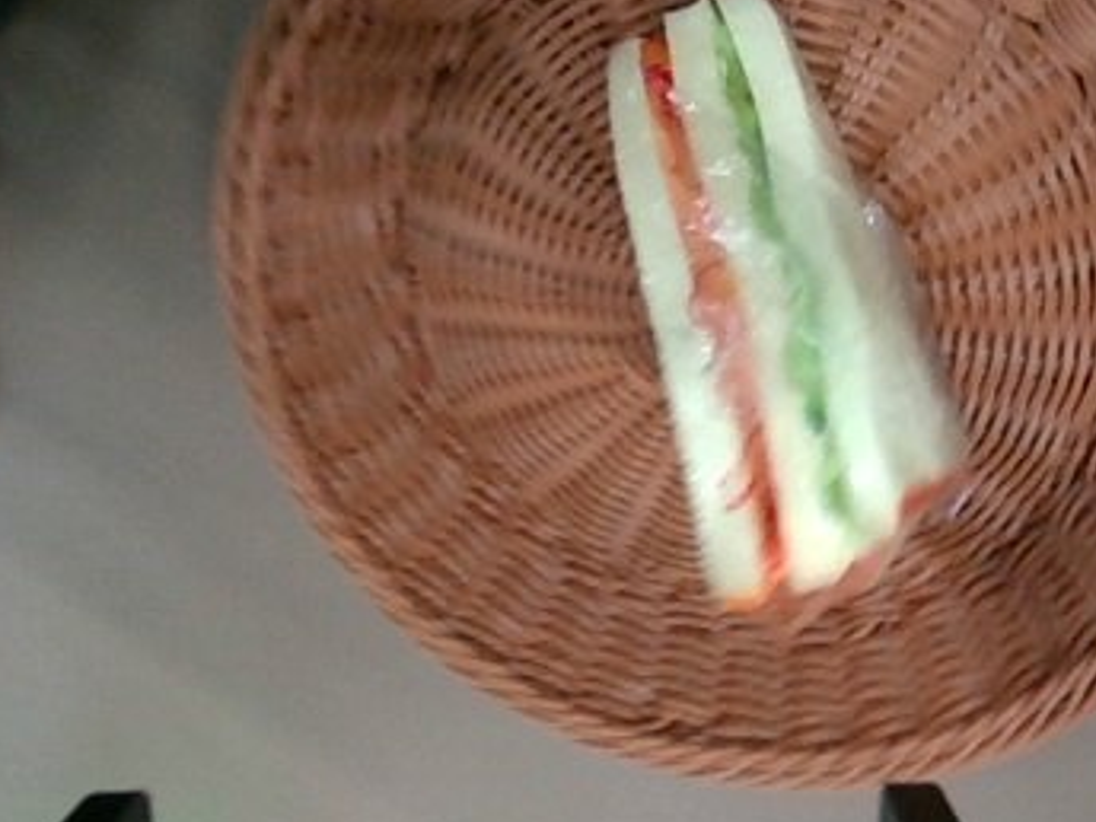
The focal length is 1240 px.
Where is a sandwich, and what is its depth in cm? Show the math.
Pixel: (772, 304)
Opposite edges: (647, 318), (903, 263)
Span in the image = √((903 - 647)² + (318 - 263)²) = 262 px
True span ≈ 6.2 cm
Depth = focal length · true span / span in the image = 1240 · 6.2 / 262 = 29.3 cm
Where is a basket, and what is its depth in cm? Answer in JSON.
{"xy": [1088, 33], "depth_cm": 29.5}
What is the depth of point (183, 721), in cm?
51.6
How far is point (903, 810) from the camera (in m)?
0.14
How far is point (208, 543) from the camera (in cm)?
47.0
